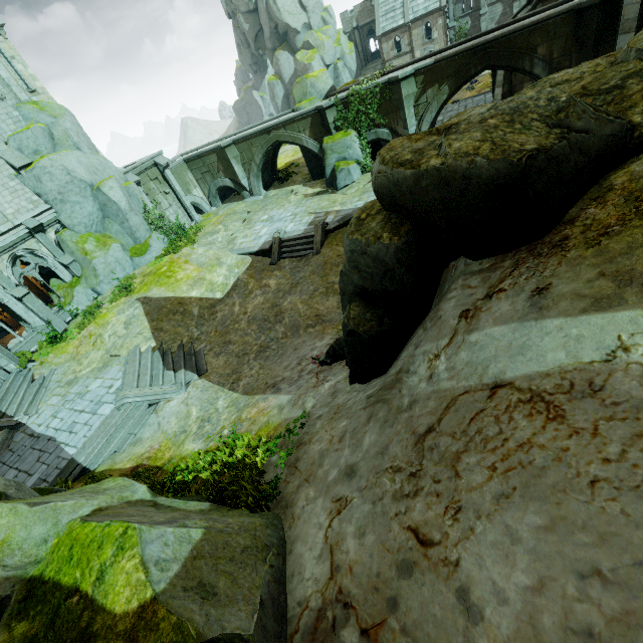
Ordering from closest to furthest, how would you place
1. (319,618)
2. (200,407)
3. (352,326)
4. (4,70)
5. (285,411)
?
(319,618) < (352,326) < (285,411) < (200,407) < (4,70)

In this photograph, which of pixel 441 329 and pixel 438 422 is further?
pixel 441 329

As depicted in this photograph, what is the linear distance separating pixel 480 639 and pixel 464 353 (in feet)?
8.41

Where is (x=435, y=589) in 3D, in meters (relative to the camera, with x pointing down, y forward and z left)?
(2.30, 2.76, -0.98)

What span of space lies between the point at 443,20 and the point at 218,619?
2258 inches

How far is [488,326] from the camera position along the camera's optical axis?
3.86m

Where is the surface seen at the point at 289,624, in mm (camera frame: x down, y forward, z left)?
(3467, 3680, 362)

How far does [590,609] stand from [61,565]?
4.79 m

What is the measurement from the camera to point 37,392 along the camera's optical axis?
16.4 m

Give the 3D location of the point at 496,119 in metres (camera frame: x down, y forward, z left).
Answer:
(-2.62, 4.16, -2.27)

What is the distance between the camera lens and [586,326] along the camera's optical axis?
3.01 metres

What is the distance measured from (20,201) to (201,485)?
2094cm

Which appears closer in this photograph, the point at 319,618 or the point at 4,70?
the point at 319,618

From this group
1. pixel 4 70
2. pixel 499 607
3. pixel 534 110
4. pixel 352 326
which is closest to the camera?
pixel 499 607

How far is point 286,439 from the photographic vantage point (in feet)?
23.8

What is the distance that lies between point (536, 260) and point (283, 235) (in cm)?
1776

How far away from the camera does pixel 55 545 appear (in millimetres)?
3709

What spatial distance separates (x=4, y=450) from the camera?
1362 centimetres

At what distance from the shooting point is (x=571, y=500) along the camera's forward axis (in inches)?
91.7

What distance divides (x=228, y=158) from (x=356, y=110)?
11382 mm

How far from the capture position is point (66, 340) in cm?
1898

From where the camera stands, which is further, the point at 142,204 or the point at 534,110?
the point at 142,204

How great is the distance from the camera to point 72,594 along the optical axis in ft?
10.8
